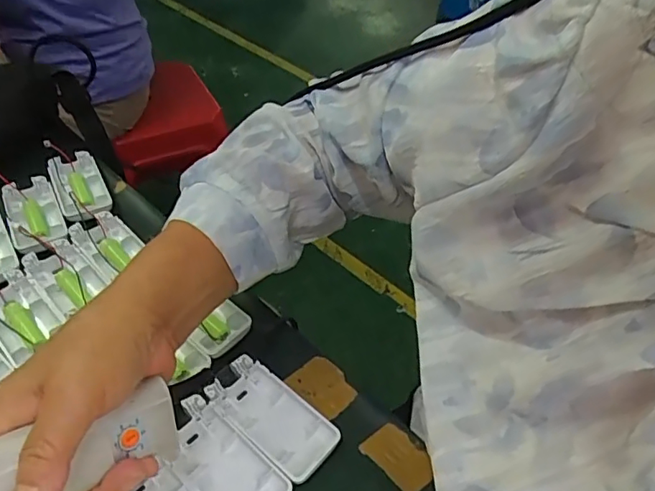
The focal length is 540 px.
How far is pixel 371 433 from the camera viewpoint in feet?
1.228

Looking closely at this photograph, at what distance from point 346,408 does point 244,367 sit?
0.258 ft

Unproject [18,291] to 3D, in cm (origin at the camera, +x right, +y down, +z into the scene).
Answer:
(-24.6, 3.7, 41.2)

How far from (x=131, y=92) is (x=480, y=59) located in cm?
91.2

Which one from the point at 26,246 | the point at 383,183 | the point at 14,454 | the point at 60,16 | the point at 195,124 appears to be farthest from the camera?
the point at 195,124

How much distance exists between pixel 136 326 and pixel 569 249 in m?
0.209

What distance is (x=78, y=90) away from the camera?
0.516 metres

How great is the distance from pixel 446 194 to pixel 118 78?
32.88 inches

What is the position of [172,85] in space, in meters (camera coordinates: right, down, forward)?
(-0.330, -0.340, 1.119)

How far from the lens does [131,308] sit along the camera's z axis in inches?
10.86

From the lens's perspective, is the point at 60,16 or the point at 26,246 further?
the point at 60,16

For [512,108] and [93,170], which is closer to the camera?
[512,108]

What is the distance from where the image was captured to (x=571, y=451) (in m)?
0.246

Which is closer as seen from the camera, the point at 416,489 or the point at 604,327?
the point at 604,327

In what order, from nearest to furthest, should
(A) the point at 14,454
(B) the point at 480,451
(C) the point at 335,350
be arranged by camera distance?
(A) the point at 14,454 → (B) the point at 480,451 → (C) the point at 335,350

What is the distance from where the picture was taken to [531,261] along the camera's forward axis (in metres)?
0.254

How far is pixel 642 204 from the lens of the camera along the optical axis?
0.725ft

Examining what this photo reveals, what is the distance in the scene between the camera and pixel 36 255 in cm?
42.9

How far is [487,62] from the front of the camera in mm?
262

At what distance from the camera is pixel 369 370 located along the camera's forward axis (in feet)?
4.365

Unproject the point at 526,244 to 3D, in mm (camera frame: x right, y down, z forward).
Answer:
(93, 0, 261)

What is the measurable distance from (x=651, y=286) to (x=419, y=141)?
0.122 meters

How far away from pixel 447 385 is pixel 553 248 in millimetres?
97
